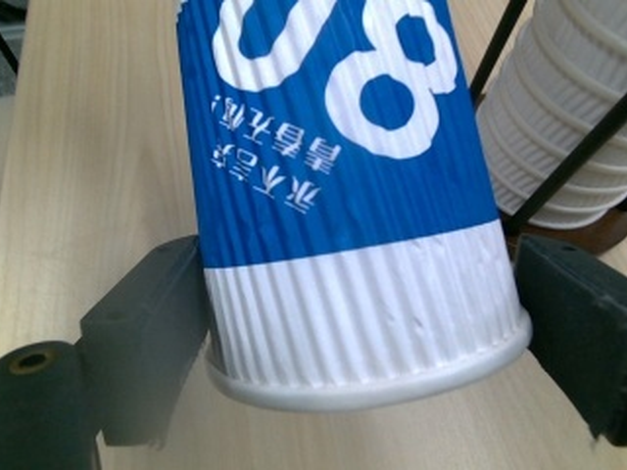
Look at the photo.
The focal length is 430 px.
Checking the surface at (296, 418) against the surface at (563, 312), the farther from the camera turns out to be the surface at (296, 418).
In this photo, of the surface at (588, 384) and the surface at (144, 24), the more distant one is the surface at (144, 24).
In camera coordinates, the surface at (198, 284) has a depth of 3.3 inches.
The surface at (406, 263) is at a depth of 2.6 inches.
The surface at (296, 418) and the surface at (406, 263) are 5.1 inches apart.
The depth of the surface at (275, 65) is 2.6 inches.
